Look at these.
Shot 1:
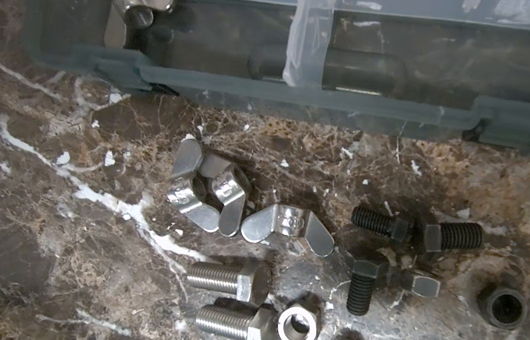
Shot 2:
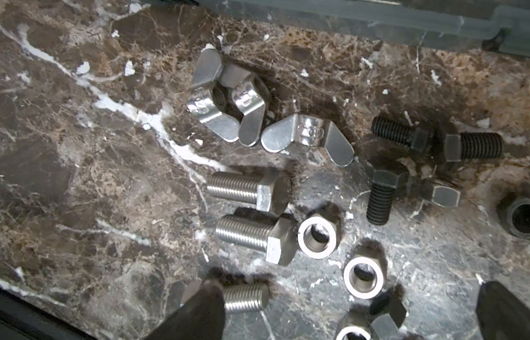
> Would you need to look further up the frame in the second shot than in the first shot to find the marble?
yes
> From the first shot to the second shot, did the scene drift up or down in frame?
up
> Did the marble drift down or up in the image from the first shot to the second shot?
up
